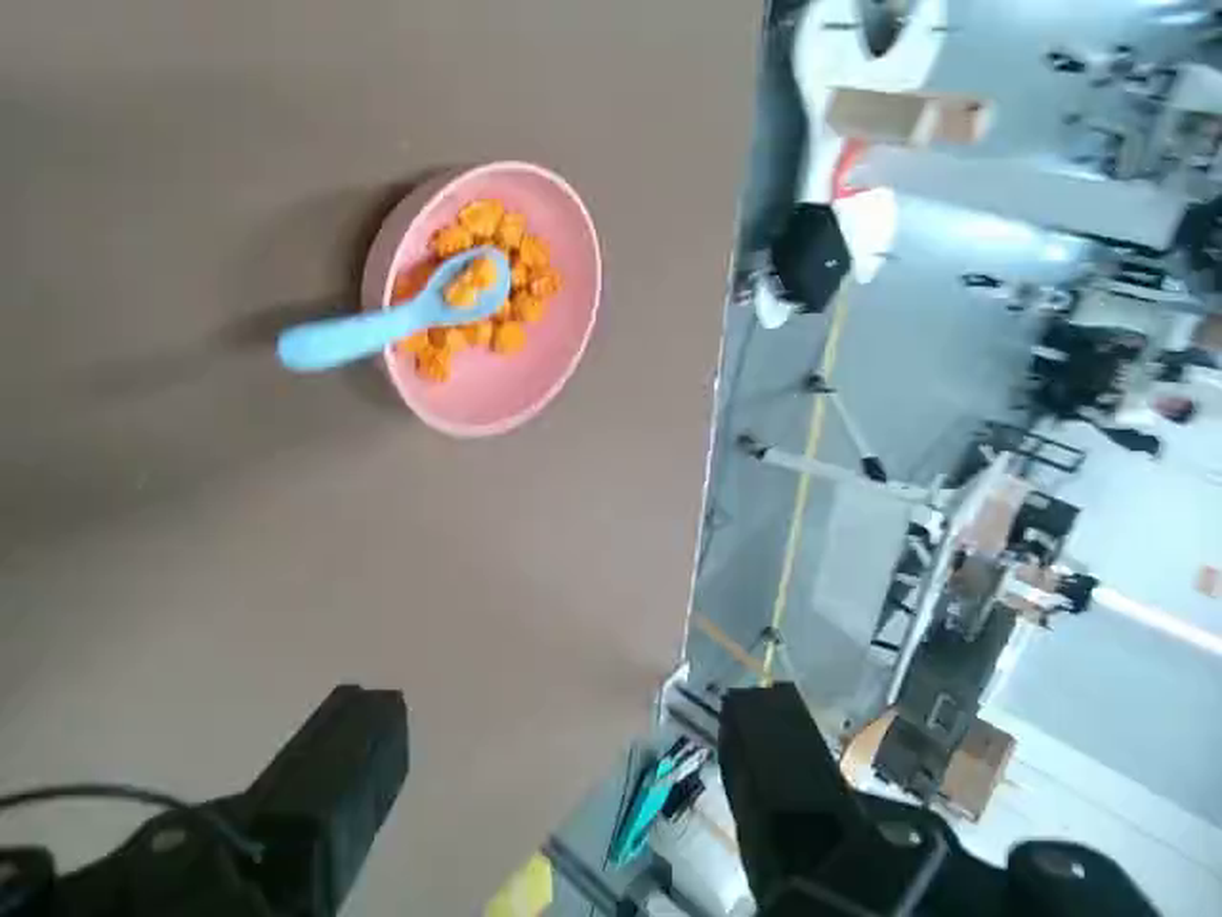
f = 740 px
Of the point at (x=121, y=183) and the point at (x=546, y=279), the point at (x=546, y=279) is higher.
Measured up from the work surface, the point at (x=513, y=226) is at 28 millimetres.
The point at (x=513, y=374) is 36 millimetres above the work surface.
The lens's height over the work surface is 323 millimetres.
